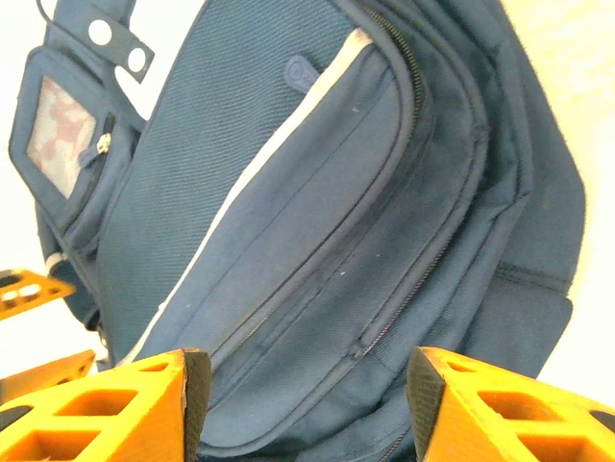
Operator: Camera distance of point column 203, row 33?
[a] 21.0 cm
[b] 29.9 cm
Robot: [a] 21.0 cm
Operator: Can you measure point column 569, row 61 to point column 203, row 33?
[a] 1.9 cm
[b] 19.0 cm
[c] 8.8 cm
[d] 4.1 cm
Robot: [b] 19.0 cm
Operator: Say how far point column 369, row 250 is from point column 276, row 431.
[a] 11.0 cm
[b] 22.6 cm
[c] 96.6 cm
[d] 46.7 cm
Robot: [a] 11.0 cm
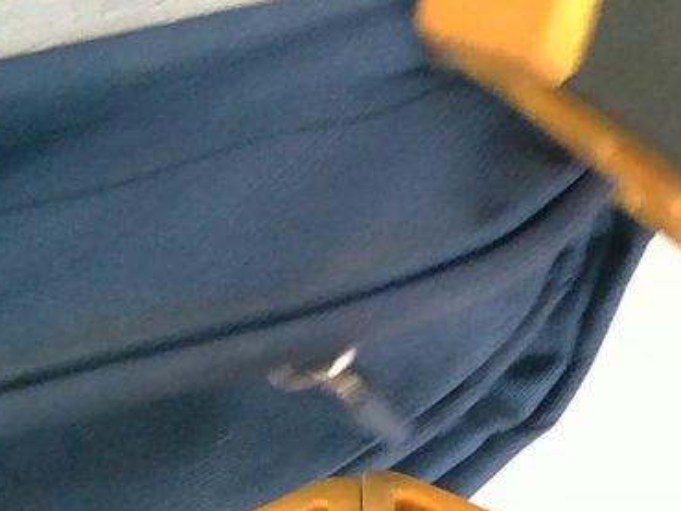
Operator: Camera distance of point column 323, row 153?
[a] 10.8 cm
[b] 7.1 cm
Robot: [a] 10.8 cm
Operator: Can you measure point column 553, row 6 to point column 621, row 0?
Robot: 0.7 cm
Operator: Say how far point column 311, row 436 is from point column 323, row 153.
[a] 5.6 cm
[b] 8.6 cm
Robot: [a] 5.6 cm
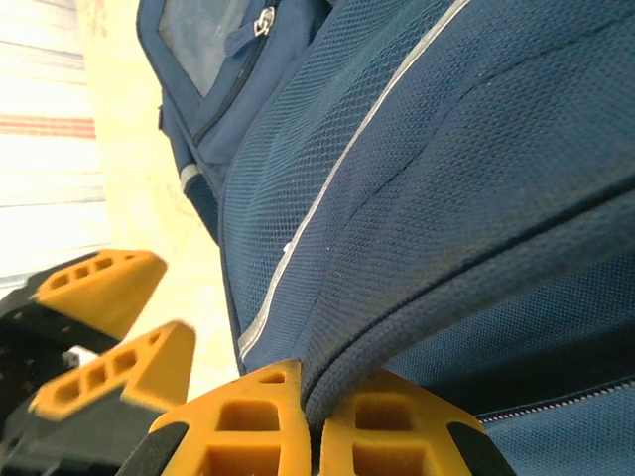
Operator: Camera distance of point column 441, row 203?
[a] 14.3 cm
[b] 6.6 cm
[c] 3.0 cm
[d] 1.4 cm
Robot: [b] 6.6 cm
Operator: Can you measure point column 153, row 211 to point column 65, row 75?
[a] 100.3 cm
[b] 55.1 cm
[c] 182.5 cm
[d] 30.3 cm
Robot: [d] 30.3 cm
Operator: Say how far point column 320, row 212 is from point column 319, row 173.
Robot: 1.3 cm
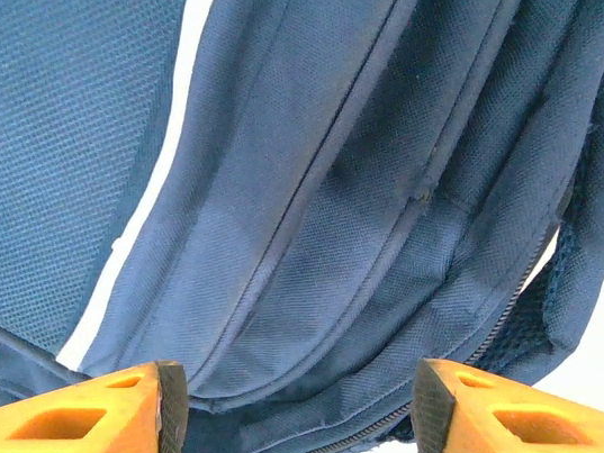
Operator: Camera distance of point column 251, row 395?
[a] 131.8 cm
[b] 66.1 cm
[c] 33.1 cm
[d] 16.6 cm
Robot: [d] 16.6 cm
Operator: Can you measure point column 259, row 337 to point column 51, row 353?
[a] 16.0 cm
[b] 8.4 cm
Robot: [b] 8.4 cm
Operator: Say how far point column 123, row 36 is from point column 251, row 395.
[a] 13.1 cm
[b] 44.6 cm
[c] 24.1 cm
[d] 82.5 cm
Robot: [a] 13.1 cm
